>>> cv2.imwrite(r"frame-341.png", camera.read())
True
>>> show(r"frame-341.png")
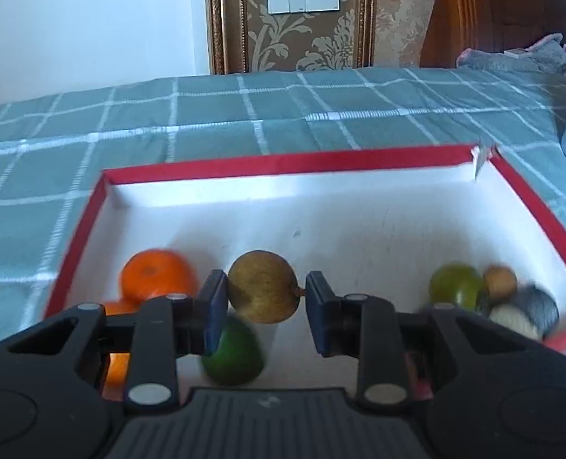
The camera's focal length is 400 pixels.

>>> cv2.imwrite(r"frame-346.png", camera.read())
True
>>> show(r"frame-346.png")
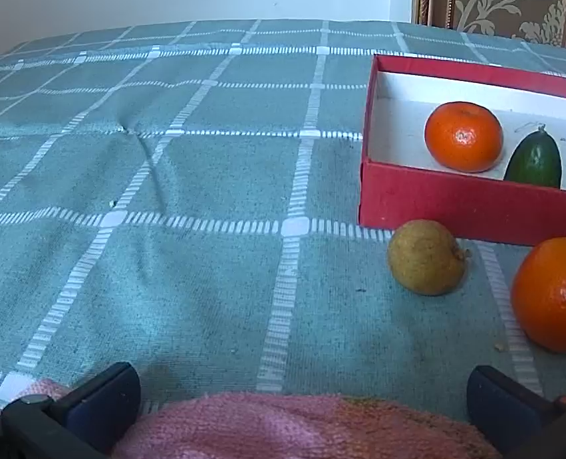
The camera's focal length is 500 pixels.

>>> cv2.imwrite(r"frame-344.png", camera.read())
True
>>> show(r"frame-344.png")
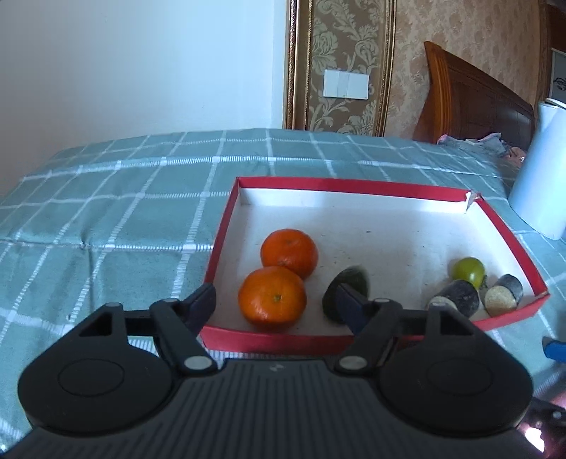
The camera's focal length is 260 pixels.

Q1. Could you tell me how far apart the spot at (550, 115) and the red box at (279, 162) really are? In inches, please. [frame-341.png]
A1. 17.9 inches

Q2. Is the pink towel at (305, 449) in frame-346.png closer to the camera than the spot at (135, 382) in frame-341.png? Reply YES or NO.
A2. NO

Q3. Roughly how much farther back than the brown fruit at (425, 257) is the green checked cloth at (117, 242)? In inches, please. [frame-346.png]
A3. 1.7 inches

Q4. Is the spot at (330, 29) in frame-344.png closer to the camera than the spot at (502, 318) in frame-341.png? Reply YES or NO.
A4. NO

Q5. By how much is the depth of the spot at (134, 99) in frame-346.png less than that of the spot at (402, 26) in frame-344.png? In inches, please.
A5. 13.0 inches

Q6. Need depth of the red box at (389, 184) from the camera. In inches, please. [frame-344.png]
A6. 11.4 inches

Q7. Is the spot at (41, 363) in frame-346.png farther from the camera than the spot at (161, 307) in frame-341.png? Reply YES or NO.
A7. YES

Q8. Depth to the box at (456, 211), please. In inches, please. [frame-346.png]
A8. 8.2 inches

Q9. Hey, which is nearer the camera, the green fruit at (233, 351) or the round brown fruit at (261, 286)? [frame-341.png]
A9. The round brown fruit

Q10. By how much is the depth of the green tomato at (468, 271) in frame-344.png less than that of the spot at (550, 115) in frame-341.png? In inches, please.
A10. 11.7 inches

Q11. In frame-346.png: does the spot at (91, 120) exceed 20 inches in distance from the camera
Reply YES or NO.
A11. NO

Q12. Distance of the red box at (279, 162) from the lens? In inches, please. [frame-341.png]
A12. 11.7 inches

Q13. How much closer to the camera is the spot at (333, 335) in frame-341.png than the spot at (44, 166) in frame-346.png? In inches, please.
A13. 7.0 inches

